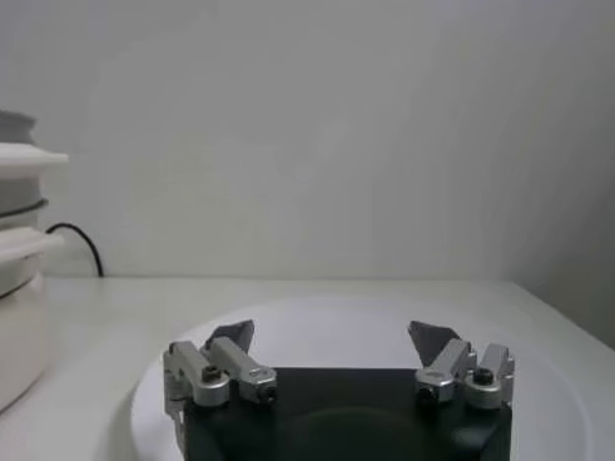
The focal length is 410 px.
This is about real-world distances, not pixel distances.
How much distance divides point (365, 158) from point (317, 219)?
11.3 cm

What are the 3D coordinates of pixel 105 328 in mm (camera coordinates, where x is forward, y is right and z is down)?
(457, -224, 109)

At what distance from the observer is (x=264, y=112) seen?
1.914 feet

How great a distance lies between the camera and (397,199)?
1.973ft

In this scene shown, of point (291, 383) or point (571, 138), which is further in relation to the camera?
point (571, 138)

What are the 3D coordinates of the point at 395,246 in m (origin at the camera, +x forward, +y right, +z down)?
(0.616, 0.132, 0.024)

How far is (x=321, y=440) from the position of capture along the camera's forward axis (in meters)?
0.123

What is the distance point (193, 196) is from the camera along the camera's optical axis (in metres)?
0.612

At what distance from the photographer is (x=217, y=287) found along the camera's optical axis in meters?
0.596

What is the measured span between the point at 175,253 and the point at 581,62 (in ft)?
2.109

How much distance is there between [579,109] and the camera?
22.35 inches

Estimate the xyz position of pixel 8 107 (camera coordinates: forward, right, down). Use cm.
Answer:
(60.5, -44.0, -18.1)

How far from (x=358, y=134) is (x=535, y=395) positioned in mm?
396

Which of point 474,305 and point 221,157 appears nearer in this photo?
point 474,305

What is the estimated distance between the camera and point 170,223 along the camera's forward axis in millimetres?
623

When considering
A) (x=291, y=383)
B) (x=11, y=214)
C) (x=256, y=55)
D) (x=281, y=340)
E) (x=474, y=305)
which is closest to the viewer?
(x=291, y=383)

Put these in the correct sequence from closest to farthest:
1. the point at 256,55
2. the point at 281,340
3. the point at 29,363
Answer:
the point at 29,363
the point at 281,340
the point at 256,55

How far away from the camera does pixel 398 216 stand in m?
0.606

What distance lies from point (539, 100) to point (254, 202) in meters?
0.429

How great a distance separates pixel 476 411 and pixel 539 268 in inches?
22.08

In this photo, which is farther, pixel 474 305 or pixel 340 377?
pixel 474 305

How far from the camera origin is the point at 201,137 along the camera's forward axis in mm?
595

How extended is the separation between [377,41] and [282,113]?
0.532 feet
